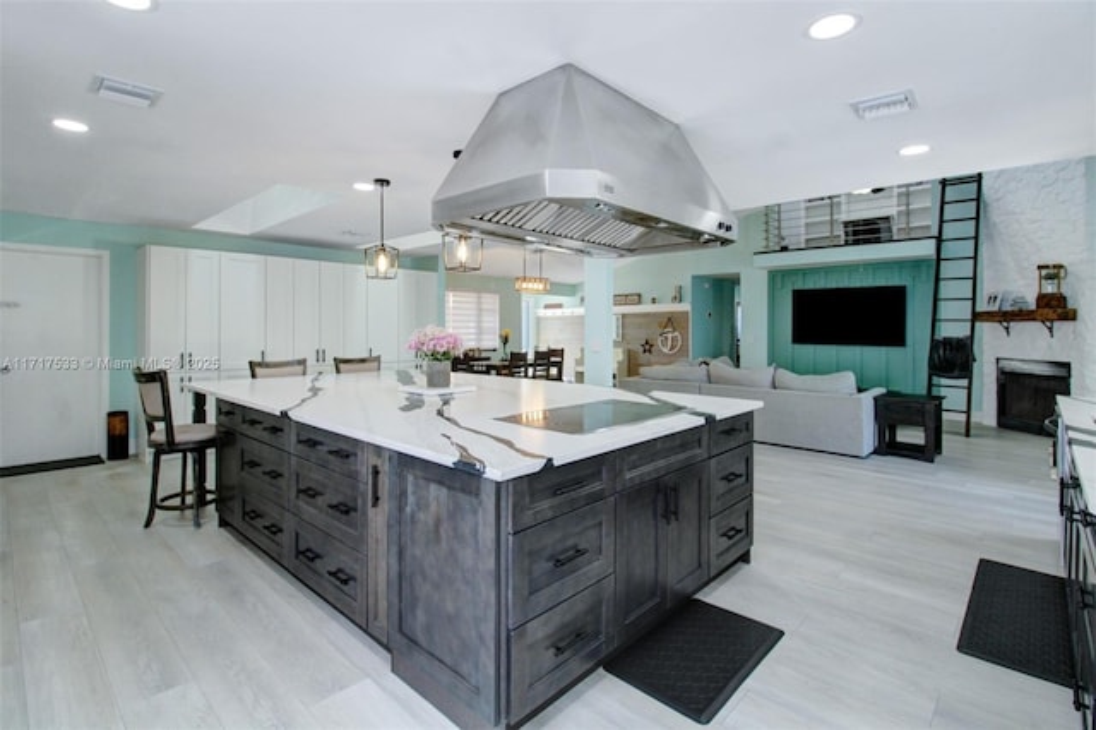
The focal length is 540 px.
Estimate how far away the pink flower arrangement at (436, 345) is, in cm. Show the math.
Opposite edges: (408, 343), (464, 344)
Real size ~ 34.4 cm
Size in the image = sqrt((464 - 408)**2 + (344 - 343)**2) = 56 px
Distance = focal length * real size / size in the image = 540 * 34.4 / 56 = 331.7 cm
